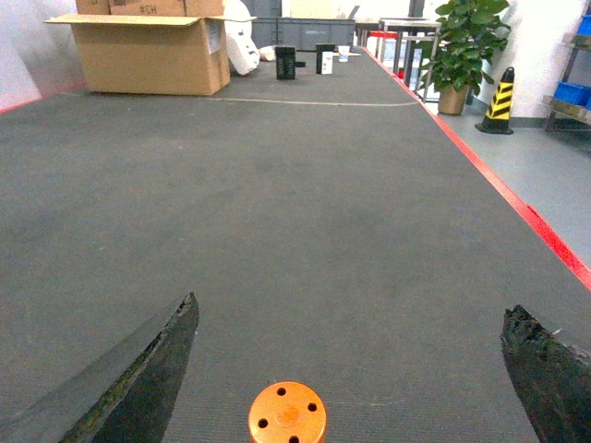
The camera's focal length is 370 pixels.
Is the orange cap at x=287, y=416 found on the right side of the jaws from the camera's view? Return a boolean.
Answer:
False
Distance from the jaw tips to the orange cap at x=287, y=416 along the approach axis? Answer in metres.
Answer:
Approximately 0.056 meters.
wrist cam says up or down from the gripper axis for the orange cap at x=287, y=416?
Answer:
Down.
